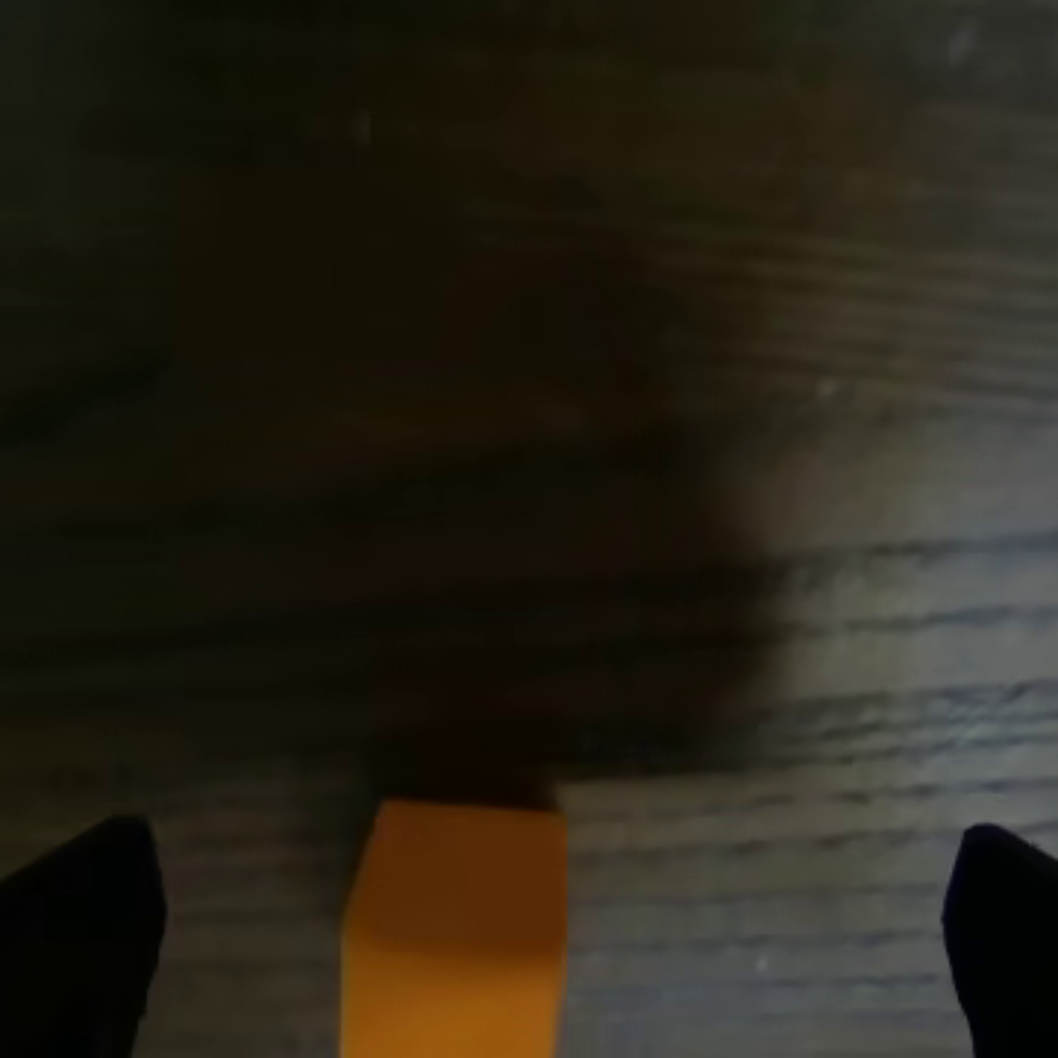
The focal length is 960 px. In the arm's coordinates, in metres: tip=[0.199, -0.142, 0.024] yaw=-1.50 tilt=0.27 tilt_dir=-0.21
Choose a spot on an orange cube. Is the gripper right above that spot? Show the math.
Orange cube: pixel (459, 927)
Spot straight below the gripper: (539, 736)
Gap right in the image ≈ -0.009 m
Gap up in the image ≈ -0.011 m
Image right, in the arm's axes = (cos(yaw), sin(yaw)) = (cos(-1.50), sin(-1.50)) = (0.071, -0.997)
Image up, in the arm's axes = (-sin(yaw), cos(yaw)) = (0.997, 0.071)
Move = gap right × image right + gap up × image up = -0.009 × (0.071, -0.997) + (-0.011) × (0.997, 0.071) = (-0.012, 0.008) m
Target = tip + move = (0.199, -0.142) + (-0.012, 0.008) = (0.187, -0.134) m
Distance to move = √((-0.012)² + 0.008²) = 0.014 m
Lined up (within 0.02 m)? 0.014 < 0.02, so yes
